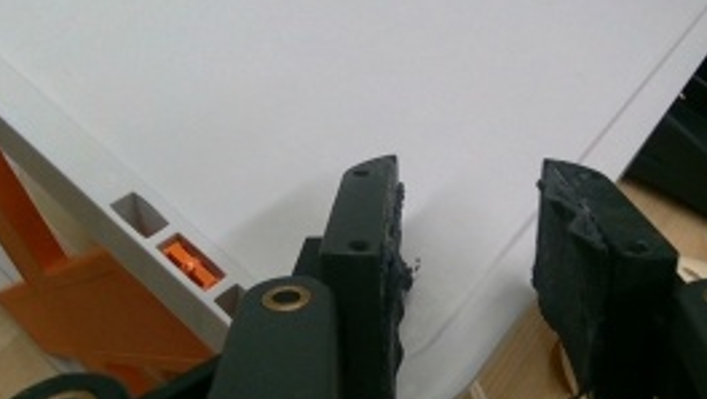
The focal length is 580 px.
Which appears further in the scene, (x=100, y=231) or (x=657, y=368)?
(x=100, y=231)

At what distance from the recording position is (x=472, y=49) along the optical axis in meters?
0.16

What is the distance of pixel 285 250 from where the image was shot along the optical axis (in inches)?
4.16

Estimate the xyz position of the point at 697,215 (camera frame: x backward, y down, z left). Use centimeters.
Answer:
(-38.1, 1.1, -24.0)

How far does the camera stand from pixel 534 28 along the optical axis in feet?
0.57

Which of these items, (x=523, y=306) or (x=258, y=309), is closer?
(x=258, y=309)

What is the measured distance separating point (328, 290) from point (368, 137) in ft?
0.21

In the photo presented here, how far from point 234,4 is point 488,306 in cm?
10.3

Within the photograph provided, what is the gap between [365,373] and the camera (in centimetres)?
7.5

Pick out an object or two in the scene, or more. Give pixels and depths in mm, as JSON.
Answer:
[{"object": "white rack", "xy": [287, 41], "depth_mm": 148}]

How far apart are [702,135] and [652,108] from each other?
0.29 m

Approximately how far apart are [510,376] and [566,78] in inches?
6.94

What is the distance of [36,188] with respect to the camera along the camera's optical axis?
0.15 m

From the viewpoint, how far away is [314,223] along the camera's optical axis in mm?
110

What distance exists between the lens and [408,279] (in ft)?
0.34

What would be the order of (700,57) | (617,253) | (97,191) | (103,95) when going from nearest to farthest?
(617,253) < (97,191) < (103,95) < (700,57)

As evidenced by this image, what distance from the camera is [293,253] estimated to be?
105 mm

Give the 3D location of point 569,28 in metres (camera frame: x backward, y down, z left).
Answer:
(-0.177, -0.054, -0.068)
